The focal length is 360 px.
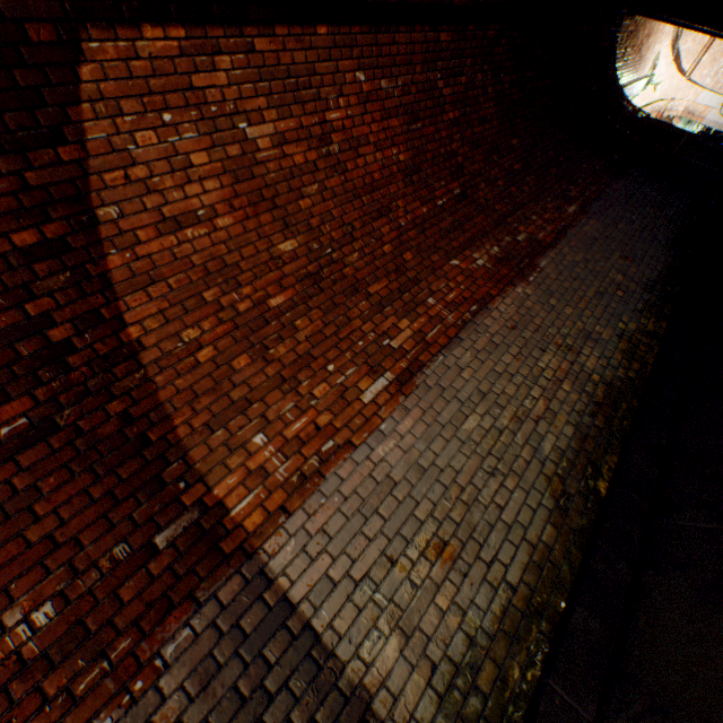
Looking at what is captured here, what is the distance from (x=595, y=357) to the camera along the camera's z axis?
12.0ft

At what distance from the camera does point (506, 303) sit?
394cm

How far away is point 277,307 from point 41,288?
58.6 inches

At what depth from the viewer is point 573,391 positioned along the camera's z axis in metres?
3.31

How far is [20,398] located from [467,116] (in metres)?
5.99

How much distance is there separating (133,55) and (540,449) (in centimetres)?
395

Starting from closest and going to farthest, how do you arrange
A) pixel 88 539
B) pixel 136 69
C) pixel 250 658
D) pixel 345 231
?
pixel 250 658 < pixel 88 539 < pixel 136 69 < pixel 345 231

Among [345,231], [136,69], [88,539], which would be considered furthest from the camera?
[345,231]

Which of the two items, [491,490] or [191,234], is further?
[191,234]

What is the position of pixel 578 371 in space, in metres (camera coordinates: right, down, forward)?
(2.10, 0.09, 3.49)

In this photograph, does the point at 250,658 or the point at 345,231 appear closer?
the point at 250,658

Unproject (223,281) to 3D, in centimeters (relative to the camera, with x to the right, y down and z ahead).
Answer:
(-109, -63, 285)

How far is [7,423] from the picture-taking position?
2006 mm

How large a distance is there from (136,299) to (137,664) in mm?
2067

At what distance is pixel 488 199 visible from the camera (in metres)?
5.12

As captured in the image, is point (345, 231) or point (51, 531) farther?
point (345, 231)

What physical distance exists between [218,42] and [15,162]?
163 cm

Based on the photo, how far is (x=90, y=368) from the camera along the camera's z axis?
226 centimetres

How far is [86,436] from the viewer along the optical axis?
215 cm

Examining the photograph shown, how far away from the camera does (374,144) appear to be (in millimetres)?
4000

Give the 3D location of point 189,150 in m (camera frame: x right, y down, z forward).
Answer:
(-1.29, -1.58, 2.70)

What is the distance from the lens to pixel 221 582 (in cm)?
196

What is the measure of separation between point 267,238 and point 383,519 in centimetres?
242
